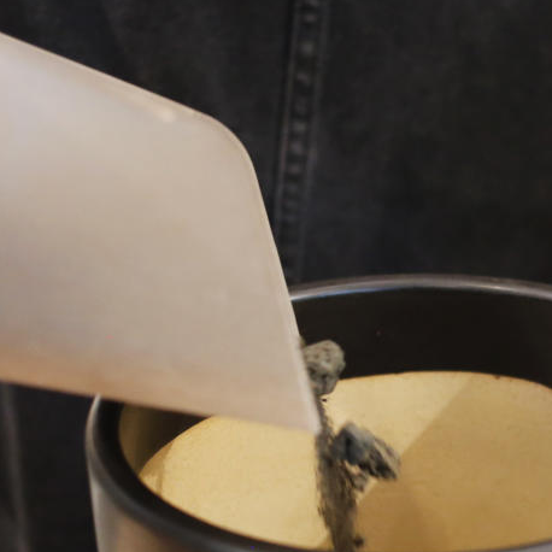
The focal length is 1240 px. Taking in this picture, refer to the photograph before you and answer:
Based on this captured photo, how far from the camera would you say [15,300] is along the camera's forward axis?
22 centimetres

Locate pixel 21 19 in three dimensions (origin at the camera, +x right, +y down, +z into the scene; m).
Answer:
(-0.11, -0.11, 0.54)

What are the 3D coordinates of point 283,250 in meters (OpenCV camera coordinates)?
(0.00, -0.01, 0.59)

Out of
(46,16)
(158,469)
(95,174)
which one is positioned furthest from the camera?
(46,16)

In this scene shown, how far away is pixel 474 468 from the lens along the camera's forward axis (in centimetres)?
37

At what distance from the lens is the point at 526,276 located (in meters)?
0.61

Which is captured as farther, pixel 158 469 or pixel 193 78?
pixel 193 78

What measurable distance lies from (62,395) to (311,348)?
0.29m

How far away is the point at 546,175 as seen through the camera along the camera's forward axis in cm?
60

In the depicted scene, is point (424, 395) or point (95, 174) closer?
point (95, 174)

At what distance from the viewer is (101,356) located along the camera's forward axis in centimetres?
22

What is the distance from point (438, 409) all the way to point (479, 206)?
25cm

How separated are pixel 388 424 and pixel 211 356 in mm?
141

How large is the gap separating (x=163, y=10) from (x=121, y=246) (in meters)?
0.34

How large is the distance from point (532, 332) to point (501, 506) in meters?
0.06

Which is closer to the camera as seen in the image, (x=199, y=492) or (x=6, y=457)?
(x=199, y=492)

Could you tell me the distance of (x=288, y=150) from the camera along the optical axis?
57 centimetres

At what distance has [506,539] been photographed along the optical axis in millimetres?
368

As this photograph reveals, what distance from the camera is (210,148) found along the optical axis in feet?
0.83

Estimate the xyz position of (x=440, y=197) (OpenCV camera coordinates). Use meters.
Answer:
(0.08, -0.04, 0.59)

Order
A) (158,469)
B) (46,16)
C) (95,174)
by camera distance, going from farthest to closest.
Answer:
1. (46,16)
2. (158,469)
3. (95,174)

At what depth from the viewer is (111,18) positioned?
21.4 inches
